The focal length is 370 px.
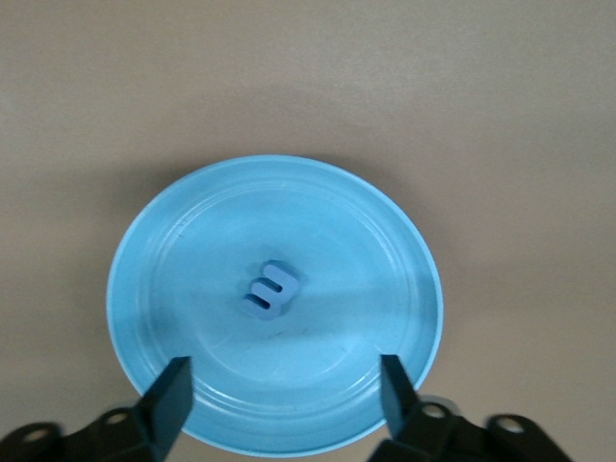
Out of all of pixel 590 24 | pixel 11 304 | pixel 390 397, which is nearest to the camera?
pixel 390 397

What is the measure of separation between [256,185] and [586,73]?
0.194 metres

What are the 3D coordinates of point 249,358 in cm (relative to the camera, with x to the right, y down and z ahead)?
(-4.0, 8.4, 24.8)

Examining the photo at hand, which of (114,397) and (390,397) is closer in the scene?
(390,397)

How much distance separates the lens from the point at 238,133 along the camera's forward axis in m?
0.214

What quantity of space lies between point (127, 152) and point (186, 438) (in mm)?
206

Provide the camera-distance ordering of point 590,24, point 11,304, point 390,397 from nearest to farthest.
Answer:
1. point 390,397
2. point 590,24
3. point 11,304

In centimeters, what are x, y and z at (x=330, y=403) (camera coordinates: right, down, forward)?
(1.4, 11.7, 25.3)

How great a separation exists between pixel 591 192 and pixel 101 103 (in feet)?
0.959

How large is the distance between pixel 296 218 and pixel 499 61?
14.2cm

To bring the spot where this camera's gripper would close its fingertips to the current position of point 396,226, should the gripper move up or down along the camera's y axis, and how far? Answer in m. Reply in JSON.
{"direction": "up", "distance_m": 0.063}

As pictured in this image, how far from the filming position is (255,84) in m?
0.207

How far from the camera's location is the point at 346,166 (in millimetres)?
219

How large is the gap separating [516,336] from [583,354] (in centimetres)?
5.0

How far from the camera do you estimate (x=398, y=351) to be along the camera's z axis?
0.238 meters

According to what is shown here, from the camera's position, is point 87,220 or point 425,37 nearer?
point 425,37

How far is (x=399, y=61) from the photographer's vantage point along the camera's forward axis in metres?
0.203

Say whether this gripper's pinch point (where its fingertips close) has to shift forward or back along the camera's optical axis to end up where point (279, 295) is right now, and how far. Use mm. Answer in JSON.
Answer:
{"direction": "forward", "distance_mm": 63}

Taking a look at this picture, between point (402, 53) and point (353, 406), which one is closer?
point (402, 53)

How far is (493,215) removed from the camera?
0.743ft

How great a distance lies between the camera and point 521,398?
10.29 inches

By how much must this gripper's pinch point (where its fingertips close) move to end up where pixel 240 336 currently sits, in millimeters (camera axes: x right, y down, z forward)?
(-35, 8, 80)

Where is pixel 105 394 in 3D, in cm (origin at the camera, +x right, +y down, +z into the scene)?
(-14.5, 11.4, 26.0)

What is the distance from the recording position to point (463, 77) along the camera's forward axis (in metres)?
0.205

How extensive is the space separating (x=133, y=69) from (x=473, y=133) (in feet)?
0.639

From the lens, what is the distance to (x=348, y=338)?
0.244 meters

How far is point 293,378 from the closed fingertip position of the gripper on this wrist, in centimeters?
9.7
